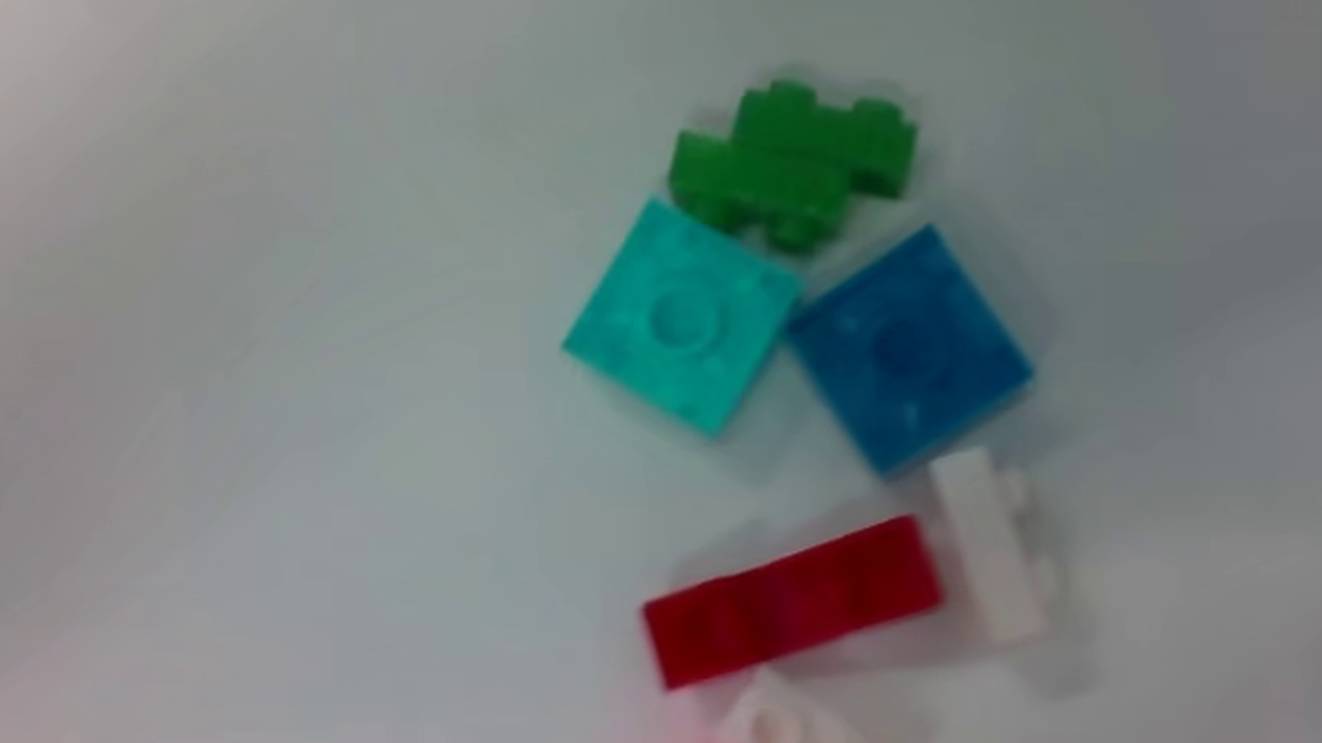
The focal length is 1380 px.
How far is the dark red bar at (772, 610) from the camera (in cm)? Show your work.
Real span ≈ 4.8 cm
Endpoints: (655, 649), (929, 558)
Apparent span = √((929 − 655)² + (649 − 558)²) = 289 px
Distance = focal length × real span ÷ apparent span = 1380 × 4.8 ÷ 289 = 22.9 cm
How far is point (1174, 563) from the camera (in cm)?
23.6
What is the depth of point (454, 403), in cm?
25.6
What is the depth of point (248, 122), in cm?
27.1
